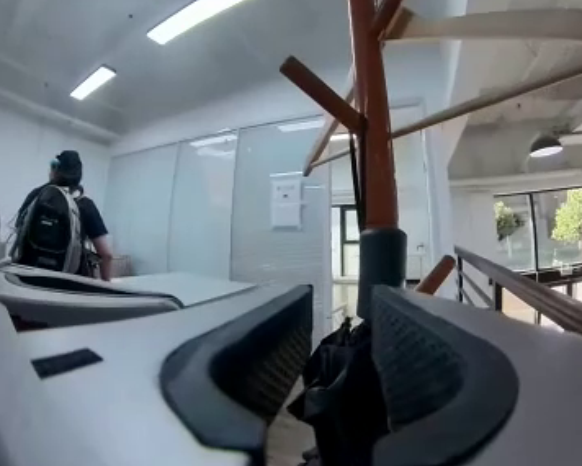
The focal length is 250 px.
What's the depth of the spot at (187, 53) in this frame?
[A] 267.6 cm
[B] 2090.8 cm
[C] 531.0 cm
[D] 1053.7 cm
[A]

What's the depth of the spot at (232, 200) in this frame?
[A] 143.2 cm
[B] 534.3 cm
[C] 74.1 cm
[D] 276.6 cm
[D]

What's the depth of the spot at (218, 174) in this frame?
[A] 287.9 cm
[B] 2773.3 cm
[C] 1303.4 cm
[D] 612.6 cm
[A]

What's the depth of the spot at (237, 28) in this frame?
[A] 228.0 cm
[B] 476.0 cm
[A]

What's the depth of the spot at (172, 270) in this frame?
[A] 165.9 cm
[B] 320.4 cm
[B]

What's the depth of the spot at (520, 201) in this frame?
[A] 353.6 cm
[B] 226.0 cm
[A]

